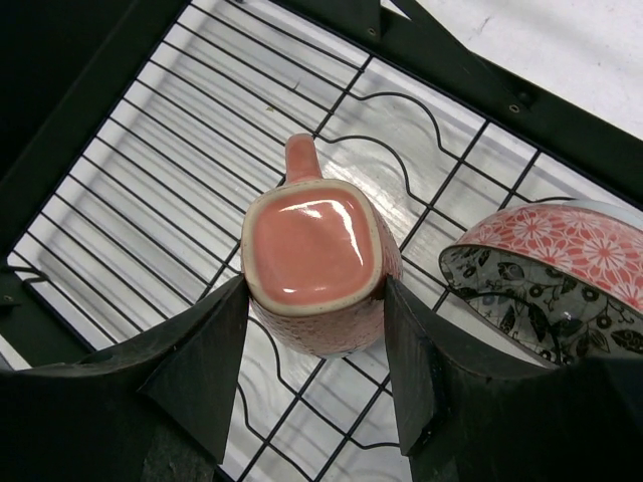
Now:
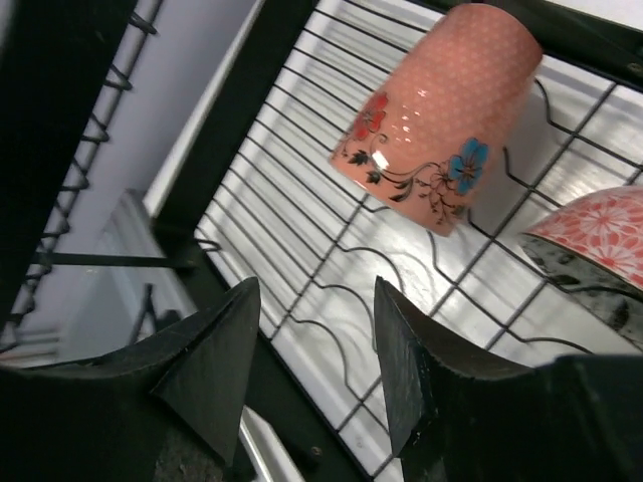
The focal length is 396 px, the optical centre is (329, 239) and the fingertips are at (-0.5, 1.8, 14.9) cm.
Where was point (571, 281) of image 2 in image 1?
[471, 293]
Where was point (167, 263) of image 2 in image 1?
out of view
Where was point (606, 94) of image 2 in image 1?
[480, 132]
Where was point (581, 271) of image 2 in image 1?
[479, 283]
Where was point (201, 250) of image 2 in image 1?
[22, 281]
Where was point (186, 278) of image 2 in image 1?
[4, 321]
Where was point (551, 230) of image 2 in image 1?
[488, 239]
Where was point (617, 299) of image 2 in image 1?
[506, 305]
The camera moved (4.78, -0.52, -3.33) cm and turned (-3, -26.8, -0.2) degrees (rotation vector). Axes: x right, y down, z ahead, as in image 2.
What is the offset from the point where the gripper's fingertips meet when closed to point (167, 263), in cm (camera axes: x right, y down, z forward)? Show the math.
Same point in image 1: out of view, so can't triangulate
Estimated depth ≈ 33.6 cm
Right of the camera ≈ -13.9 cm
Down from the camera ≈ 2.1 cm
From the fingertips = (right, down, depth) − fingertips = (-13.9, 2.1, 33.6) − (-0.5, 1.8, 14.9) = (-13.4, 0.3, 18.7) cm
Would closing now pinch that exact spot? no
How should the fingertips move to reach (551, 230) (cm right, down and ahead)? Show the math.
Same point in image 1: (488, 239)
Lens distortion: small
Corrected for the turn = (488, 239) rotated by (3, 26.8, 0.2) degrees = (780, 215)
Shift in x = 780 − 551 = 229 px
Pixels from centre = 780 − 329 = 451 px
Depth = (focal length × move right − pixels from centre × move ahead) ÷ shift = (396 × 4.78 − 451 × (-3.33)) ÷ 229 = (1892.88 − (-1501.83)) ÷ 229 = 3394.71 ÷ 229 = 14.8 cm
Right of the camera = (x − centre x) × depth ÷ focal length = (551 − 329) × 14.8 ÷ 396 = 8.3 cm
Down from the camera = (y − centre y) × depth ÷ focal length = (230 − 239) × 14.8 ÷ 396 = -0.3 cm
From the fingertips = (right, down, depth) − fingertips = (8.3, -0.3, 14.8) − (-0.5, 1.8, 14.9) = (8.8, -2.1, -0.1) cm
Would closing now pinch that exact spot? no
